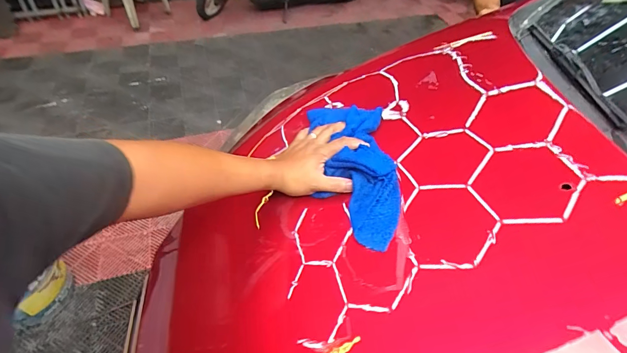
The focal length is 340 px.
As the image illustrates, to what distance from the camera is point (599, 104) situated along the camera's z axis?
23.99 inches

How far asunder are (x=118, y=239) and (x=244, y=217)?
1.334m

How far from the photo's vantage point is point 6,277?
250mm

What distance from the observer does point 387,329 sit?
1.451 m

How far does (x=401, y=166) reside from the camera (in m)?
1.692

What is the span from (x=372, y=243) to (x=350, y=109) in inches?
11.36

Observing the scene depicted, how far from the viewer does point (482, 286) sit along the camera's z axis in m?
1.450

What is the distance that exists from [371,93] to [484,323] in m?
1.027

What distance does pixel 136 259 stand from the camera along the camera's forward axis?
1.556 m

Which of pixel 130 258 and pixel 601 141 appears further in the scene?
pixel 601 141

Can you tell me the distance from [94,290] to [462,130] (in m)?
1.763

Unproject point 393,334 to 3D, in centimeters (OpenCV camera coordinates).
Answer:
(32.8, 64.5, 141.0)

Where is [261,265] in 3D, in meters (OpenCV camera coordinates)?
(-0.077, 0.131, 0.508)

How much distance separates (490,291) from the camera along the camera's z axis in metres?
1.439

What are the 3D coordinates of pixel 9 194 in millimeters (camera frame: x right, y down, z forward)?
(-232, 13, 263)

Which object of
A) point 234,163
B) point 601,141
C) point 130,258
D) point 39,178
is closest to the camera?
point 39,178

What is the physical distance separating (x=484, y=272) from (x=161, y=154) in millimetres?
1473

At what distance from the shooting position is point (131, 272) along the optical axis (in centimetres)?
151.3

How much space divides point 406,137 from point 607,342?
43.82 inches

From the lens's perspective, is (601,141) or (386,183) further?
(601,141)

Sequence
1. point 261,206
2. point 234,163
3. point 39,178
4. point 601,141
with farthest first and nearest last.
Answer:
1. point 601,141
2. point 261,206
3. point 234,163
4. point 39,178

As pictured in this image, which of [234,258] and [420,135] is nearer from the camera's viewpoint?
[234,258]

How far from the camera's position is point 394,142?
158.9 centimetres
